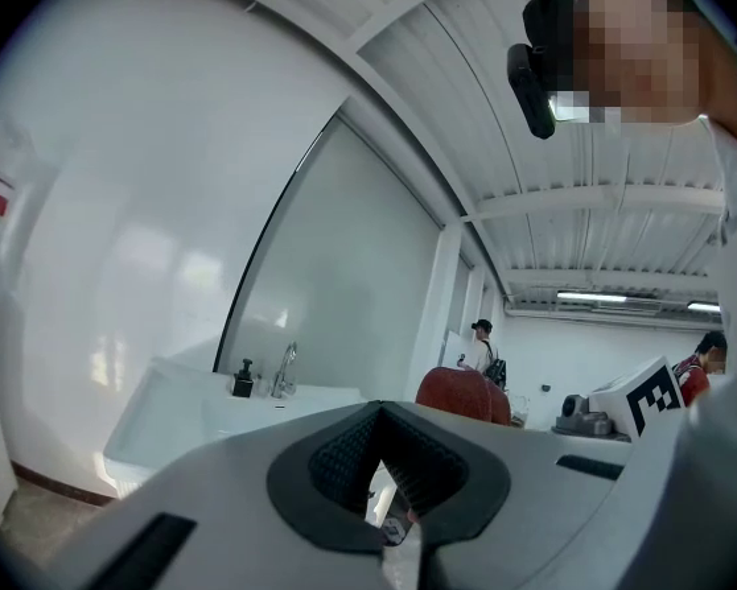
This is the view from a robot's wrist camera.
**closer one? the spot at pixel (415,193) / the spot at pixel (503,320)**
The spot at pixel (415,193).

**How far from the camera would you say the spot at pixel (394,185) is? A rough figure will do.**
Roughly 1.6 m.

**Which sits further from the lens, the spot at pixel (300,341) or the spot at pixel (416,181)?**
The spot at pixel (416,181).

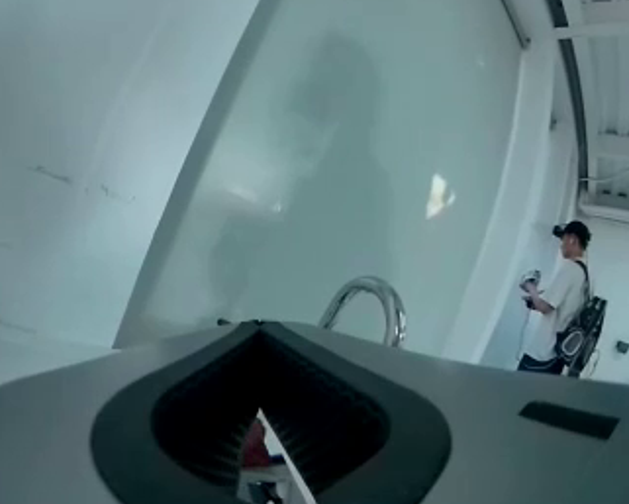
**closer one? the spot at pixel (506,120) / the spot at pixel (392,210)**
The spot at pixel (392,210).

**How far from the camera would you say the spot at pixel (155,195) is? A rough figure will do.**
Roughly 0.3 m.

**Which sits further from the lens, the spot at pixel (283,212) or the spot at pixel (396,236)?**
The spot at pixel (396,236).

